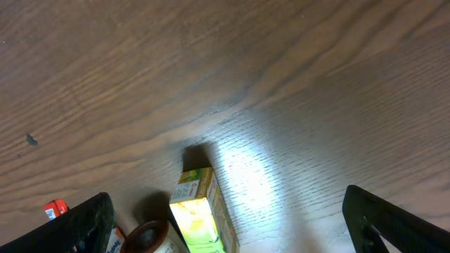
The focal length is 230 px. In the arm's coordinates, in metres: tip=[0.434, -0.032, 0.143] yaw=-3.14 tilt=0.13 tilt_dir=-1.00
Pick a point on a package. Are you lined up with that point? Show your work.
Package: at (197, 203)
Spot straight below the gripper: (233, 113)
Gap right in the picture ≈ -0.030 m
Gap up in the picture ≈ -0.075 m
Picture right, in the arm's axes = (cos(yaw), sin(yaw)) = (cos(-3.14), sin(-3.14)) = (-1.000, -0.002)
Picture up, in the arm's axes = (-sin(yaw), cos(yaw)) = (0.002, -1.000)
Move = gap right × picture right + gap up × picture up = -0.030 × (-1.000, -0.002) + (-0.075) × (0.002, -1.000) = (0.030, 0.075) m
Goal = tip + move = (0.434, -0.032) + (0.030, 0.075) = (0.464, 0.043) m
Length of the move = √(0.030² + 0.075²) = 0.081 m
Lined up (within 0.02 m)? 0.081 ≥ 0.02, so no
